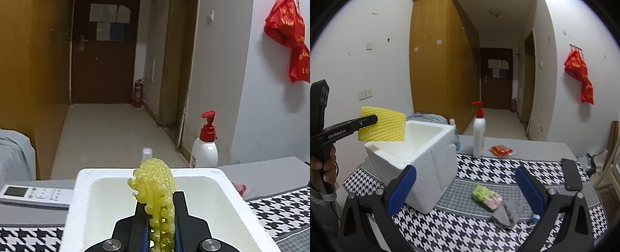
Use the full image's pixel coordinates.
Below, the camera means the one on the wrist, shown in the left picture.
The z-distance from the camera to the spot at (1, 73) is 1.13 m.
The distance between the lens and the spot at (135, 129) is 2.98 m.
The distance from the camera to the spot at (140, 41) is 3.74 m.
